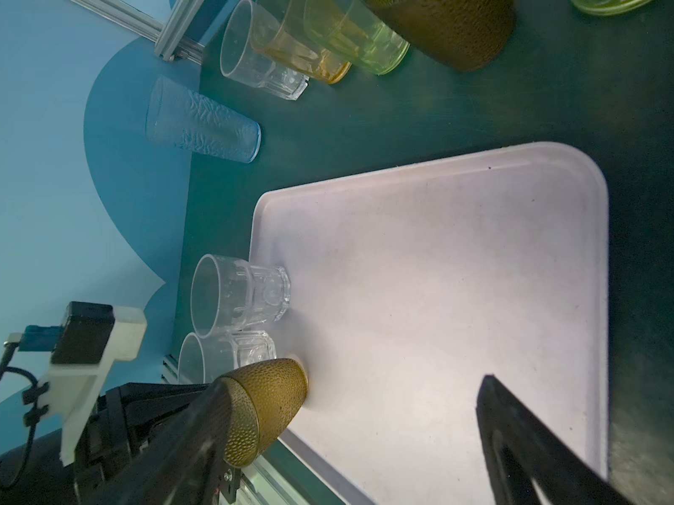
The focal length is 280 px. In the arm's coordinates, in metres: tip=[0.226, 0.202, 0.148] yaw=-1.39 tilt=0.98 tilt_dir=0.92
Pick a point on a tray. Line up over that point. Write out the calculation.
Tray: pixel (444, 284)
Spot straight below the gripper: (486, 342)
Offset right in the image ≈ -0.027 m
Offset up in the image ≈ 0.036 m
Image right, in the arm's axes = (cos(yaw), sin(yaw)) = (cos(-1.39), sin(-1.39)) = (0.180, -0.984)
Image up, in the arm's axes = (-sin(yaw), cos(yaw)) = (0.984, 0.180)
Move = offset right × image right + offset up × image up = -0.027 × (0.180, -0.984) + 0.036 × (0.984, 0.180) = (0.031, 0.033) m
New position = tip + move = (0.226, 0.202) + (0.031, 0.033) = (0.257, 0.235) m
Distance to move = √(0.031² + 0.033²) = 0.045 m
Lined up before moving (within 0.02 m)? 0.045 ≥ 0.02, so no
